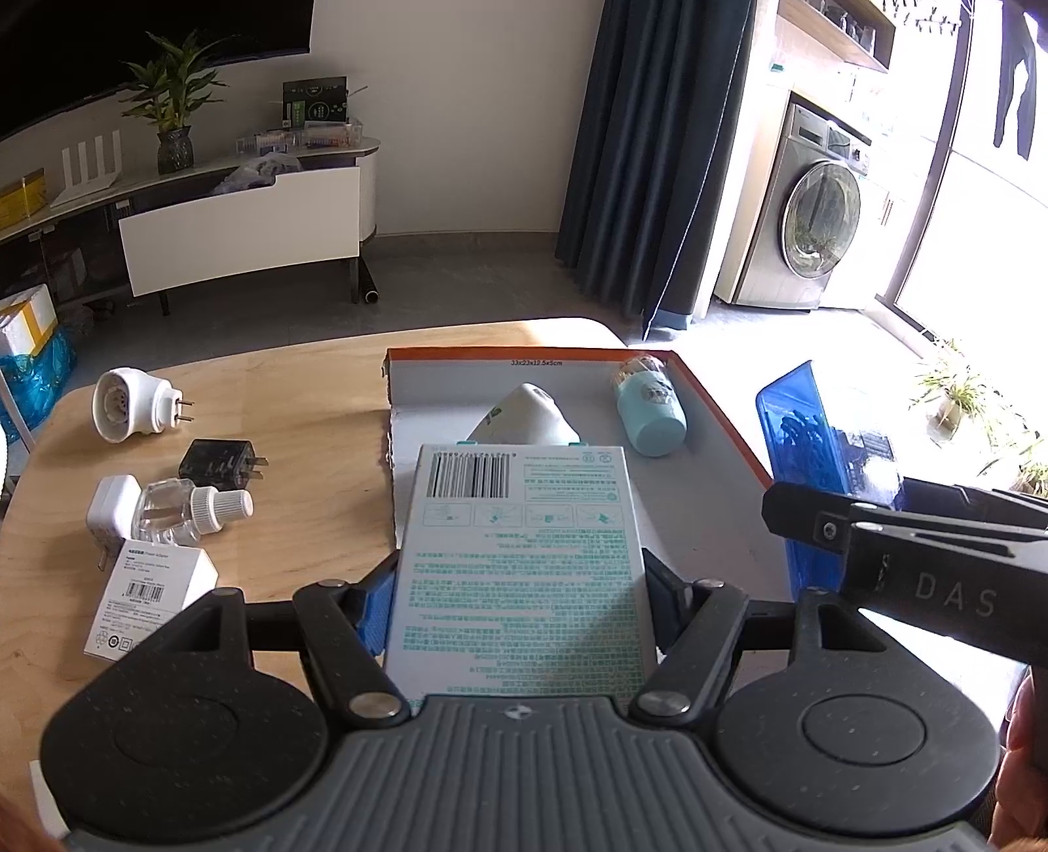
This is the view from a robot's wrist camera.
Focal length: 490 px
If the arm is centered on the white adapter and needs to be centered on the light blue cylinder at (652, 410), does it move right or left in the camera view? right
If the black charger should be pushed toward the light blue cylinder at (652, 410), do the fingers go on its left or right side in the camera image? left
